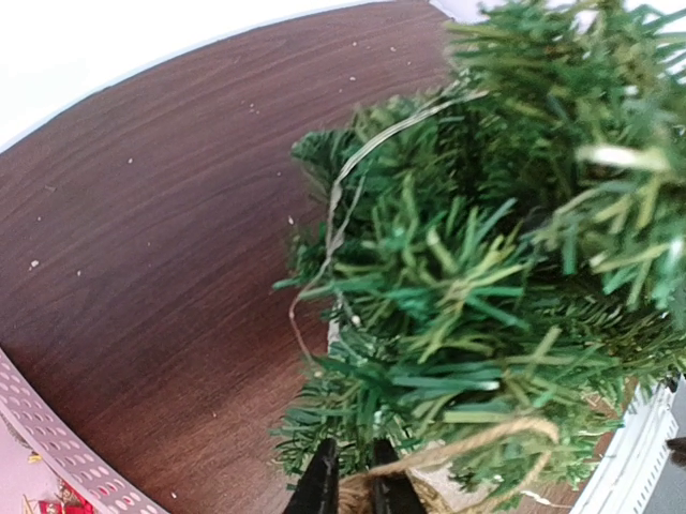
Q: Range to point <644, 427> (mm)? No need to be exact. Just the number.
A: 325
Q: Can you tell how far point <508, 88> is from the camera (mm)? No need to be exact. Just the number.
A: 74
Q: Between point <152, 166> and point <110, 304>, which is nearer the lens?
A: point <110, 304>
